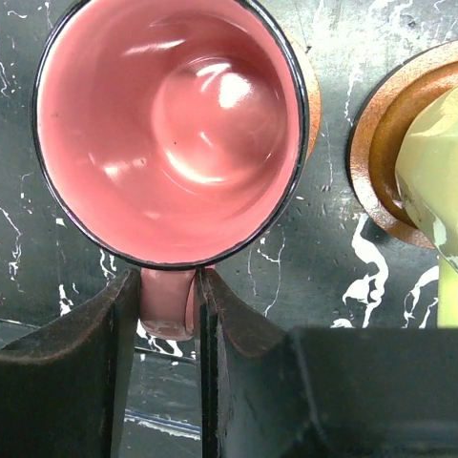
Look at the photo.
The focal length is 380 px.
> Along the line the hand is pointing, how far ahead of the fingertips does the brown saucer at (451,64) lie? Answer in a sentence.
It's 3.7 in.
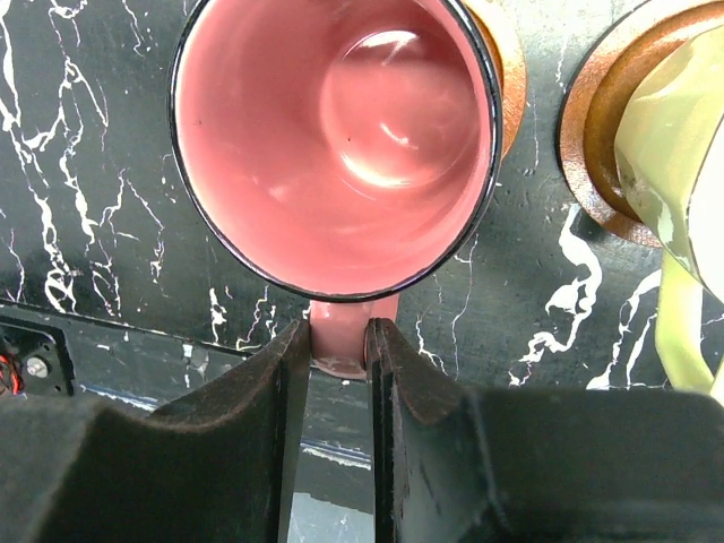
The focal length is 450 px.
> Along the line the hand is pointing, how far ahead of the fingertips does the brown saucer at (660,25) lie? Answer in a sentence.
It's 4.1 in.
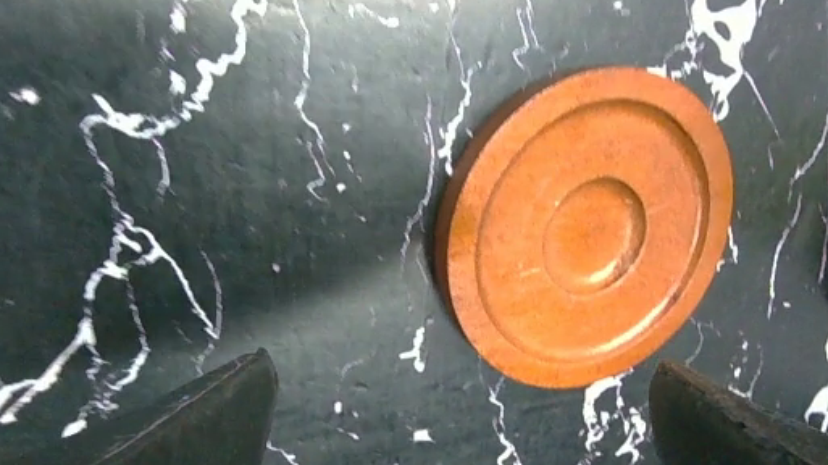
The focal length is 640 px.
> Along the line the hand is pointing, how far ahead of the fingertips does the brown saucer at (583,215) lie? Answer in a sentence.
It's 2.9 in.
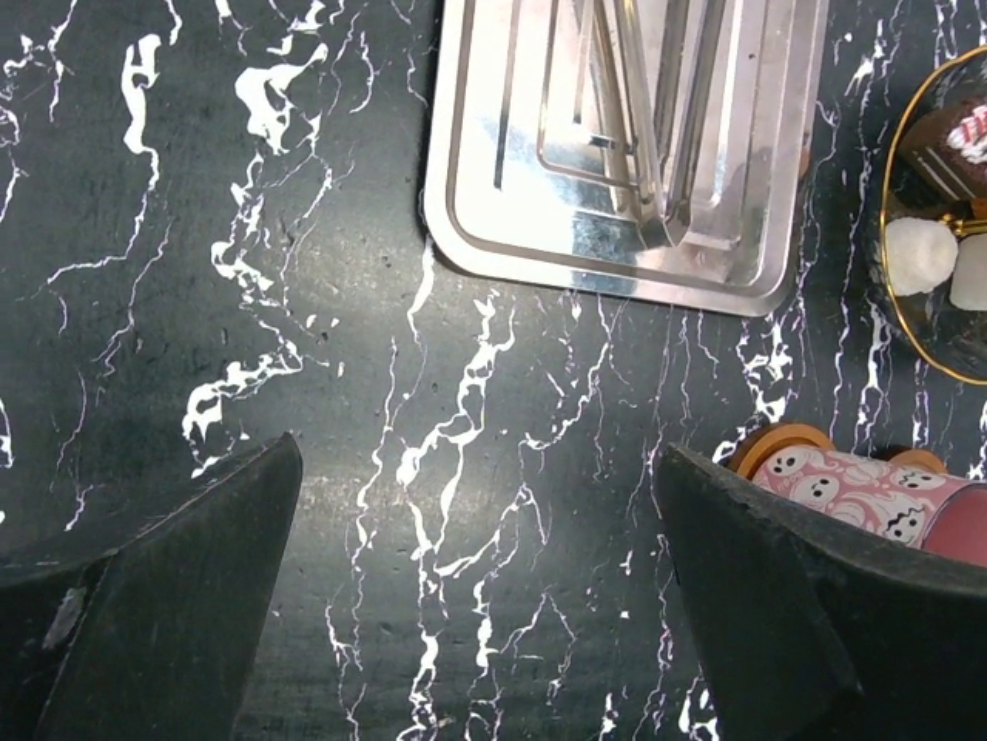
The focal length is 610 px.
> Along the line the hand is pointing, how far ahead of the fingertips does the pink ghost-patterned cup at (916,508) lie? Answer in a sentence.
It's 2.5 in.
